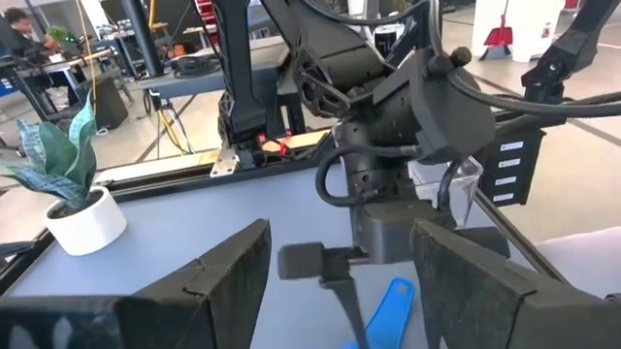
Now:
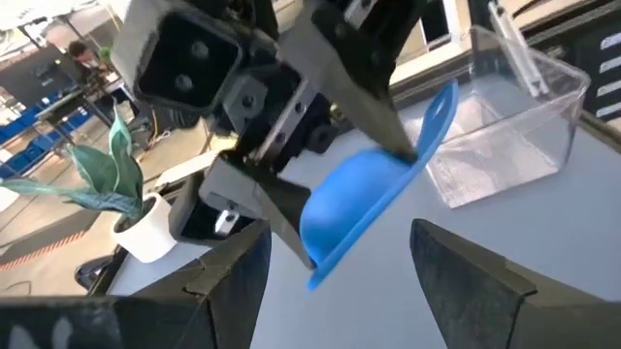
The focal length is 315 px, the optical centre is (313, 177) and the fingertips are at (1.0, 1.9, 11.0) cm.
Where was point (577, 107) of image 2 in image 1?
[474, 185]
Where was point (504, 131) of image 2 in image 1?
[424, 192]
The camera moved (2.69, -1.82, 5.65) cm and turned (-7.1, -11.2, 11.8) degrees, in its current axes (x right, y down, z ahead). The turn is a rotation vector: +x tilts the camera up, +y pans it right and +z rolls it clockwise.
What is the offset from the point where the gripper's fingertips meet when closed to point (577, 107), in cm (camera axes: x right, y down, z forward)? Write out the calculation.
Same point in image 1: (474, 185)
Lens distortion: small, but the parallax is too slight for a reliable depth
Estimated depth: about 25.7 cm
Right of the camera: about 21.9 cm
Down from the camera: about -5.8 cm
Offset = (right, down, depth) - fingertips = (21.9, -5.8, 25.7) - (1.0, 1.9, 11.0) = (20.9, -7.7, 14.7) cm
Between the fingers? no
